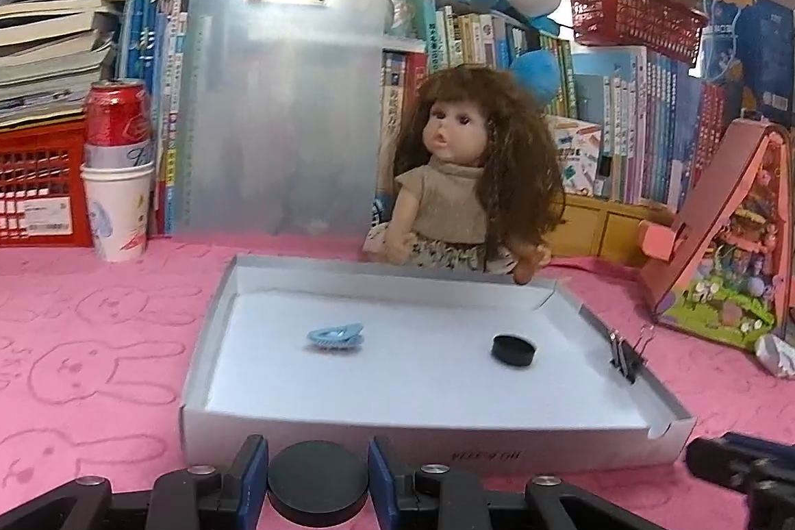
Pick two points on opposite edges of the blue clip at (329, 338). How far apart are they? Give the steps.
Actual size ≈ 3.6 cm
Endpoints: (310, 340), (361, 335)
Size in the image = sqrt((361 - 310)^2 + (340 - 335)^2) = 51 px
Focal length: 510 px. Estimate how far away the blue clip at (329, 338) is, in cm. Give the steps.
Depth = focal length * actual size / size in the image = 510 * 3.6 / 51 = 36.0 cm
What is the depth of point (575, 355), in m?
0.38
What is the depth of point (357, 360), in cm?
35.2
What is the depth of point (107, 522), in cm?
8.6
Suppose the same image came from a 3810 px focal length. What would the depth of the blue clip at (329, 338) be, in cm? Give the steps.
Depth = focal length * actual size / size in the image = 3810 * 3.6 / 51 = 268.9 cm
